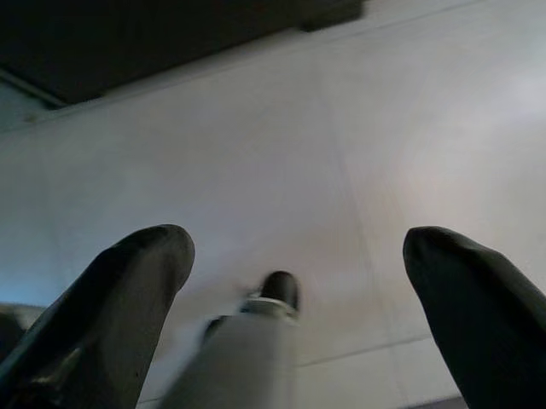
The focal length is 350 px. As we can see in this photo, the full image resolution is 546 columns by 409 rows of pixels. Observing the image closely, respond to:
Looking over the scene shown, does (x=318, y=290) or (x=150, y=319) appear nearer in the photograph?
(x=150, y=319)

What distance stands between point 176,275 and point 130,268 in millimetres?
25

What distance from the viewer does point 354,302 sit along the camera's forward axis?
60.2cm

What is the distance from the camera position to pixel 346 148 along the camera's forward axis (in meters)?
0.612

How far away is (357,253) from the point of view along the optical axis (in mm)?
607

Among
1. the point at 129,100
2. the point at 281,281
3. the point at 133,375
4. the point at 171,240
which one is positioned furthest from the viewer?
the point at 129,100

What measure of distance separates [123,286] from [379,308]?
596 millimetres

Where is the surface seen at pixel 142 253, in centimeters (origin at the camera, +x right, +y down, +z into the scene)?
(-2.9, 1.2, 7.7)

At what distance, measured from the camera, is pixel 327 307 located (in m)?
0.607

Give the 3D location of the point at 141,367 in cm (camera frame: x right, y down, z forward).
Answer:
(-2.9, 3.7, 7.5)

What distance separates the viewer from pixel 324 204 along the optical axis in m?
0.613

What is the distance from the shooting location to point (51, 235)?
2.232 ft

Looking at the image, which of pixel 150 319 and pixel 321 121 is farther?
pixel 321 121

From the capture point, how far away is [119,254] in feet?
0.249

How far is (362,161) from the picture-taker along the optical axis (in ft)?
1.997

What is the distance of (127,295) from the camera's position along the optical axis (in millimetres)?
67

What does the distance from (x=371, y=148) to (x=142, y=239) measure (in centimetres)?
57.1

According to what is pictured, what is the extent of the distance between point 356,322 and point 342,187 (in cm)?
23.6

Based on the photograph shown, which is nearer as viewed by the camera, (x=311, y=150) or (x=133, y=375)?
(x=133, y=375)

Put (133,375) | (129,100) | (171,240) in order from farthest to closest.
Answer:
(129,100) > (171,240) > (133,375)

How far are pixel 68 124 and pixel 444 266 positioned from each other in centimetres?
83.9

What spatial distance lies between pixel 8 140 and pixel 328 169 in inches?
27.18

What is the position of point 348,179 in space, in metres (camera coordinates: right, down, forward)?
(0.133, -0.037, 0.612)
